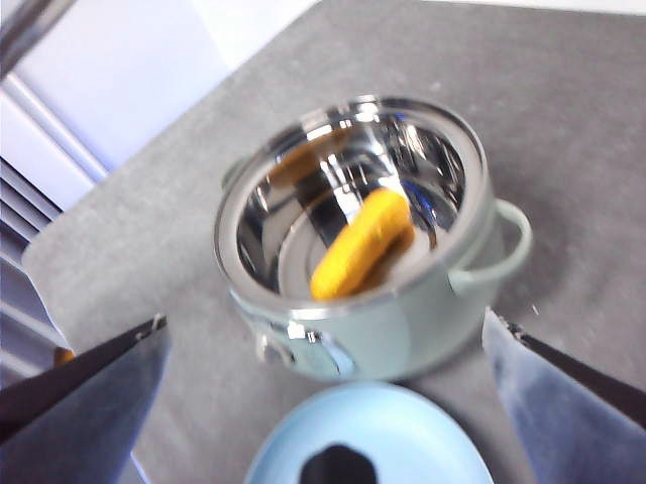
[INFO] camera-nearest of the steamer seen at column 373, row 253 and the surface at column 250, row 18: steamer seen at column 373, row 253
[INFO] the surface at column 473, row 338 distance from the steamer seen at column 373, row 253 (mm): 114
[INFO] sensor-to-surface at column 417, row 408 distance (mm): 361
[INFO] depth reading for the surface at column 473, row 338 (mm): 398
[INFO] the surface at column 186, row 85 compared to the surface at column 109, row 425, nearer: surface at column 109, row 425
